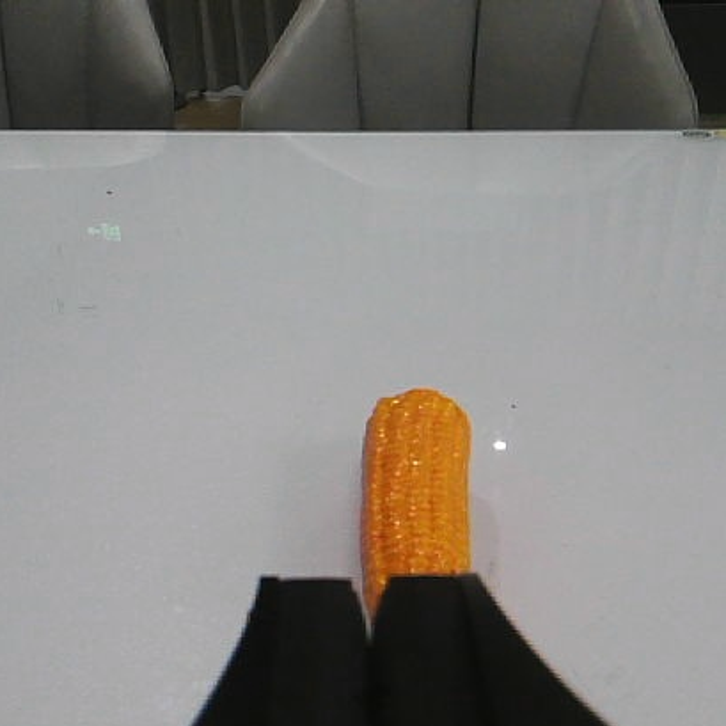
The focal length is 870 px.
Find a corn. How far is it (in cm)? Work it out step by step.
Pixel: (416, 457)
Opposite edges: (364, 501), (467, 501)
Apparent size = 467 - 364 = 103 px
Actual size ≈ 3.9 cm
Distance = focal length × actual size / apparent size = 870 × 3.9 / 103 = 32.9 cm
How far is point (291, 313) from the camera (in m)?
0.53
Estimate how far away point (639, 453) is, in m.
0.41
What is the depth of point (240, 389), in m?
0.46
